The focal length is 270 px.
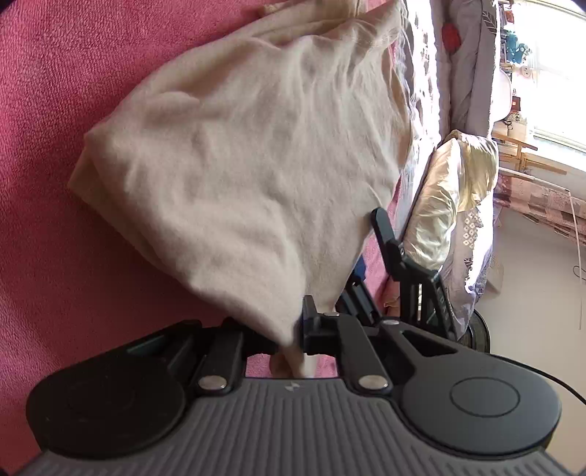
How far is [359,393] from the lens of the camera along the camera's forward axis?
0.191ft

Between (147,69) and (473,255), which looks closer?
(147,69)

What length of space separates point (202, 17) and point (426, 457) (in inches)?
6.40

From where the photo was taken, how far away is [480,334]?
1.53m

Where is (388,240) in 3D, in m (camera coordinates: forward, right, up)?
(0.232, 0.083, -0.001)

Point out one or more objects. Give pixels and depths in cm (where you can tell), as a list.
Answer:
- shiny cream pillow (450, 190): 55.4 cm
- pink blanket (55, 91)
- cream garment (238, 164)

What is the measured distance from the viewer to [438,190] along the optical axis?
1.813 feet

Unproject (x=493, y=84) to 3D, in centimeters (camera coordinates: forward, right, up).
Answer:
(58.8, 63.3, 49.1)

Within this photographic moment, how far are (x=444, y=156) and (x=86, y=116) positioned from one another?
0.69 meters

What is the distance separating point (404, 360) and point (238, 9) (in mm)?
161

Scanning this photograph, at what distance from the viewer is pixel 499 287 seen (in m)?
1.67

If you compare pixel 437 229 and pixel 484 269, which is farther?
pixel 484 269

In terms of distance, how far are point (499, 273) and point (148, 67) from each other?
231.3cm

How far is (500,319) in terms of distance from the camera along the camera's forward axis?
1.54 meters

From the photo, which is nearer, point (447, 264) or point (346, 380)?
point (346, 380)

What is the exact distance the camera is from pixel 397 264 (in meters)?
0.23

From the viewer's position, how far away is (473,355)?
6.2 cm

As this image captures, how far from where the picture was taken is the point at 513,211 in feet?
6.02
